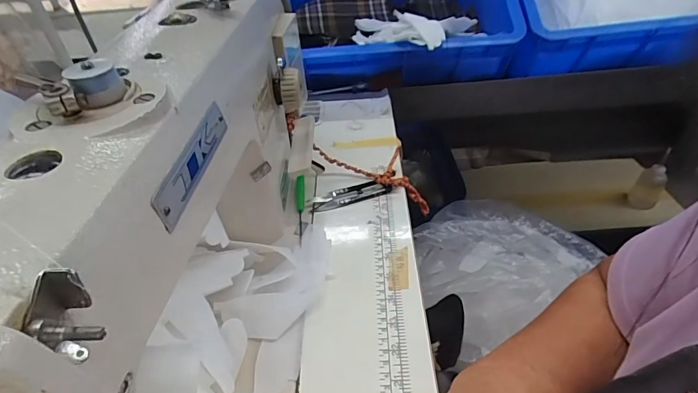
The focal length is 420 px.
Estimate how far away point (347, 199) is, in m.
0.485
